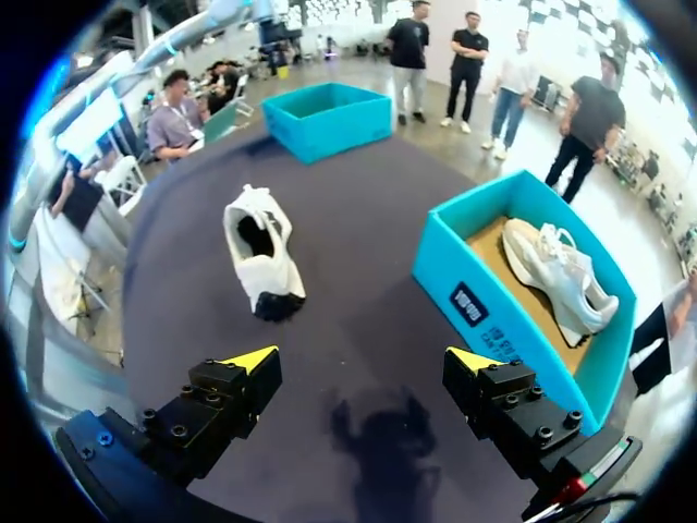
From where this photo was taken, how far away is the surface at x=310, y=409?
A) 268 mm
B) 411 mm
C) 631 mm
A
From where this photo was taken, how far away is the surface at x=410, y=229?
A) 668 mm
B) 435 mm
B
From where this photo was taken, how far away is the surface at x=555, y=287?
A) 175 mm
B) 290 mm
B
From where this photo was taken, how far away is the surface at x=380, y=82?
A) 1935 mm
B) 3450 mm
B
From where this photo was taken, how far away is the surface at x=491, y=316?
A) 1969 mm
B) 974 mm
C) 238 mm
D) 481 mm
C
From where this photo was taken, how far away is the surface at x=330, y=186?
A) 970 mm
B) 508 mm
B
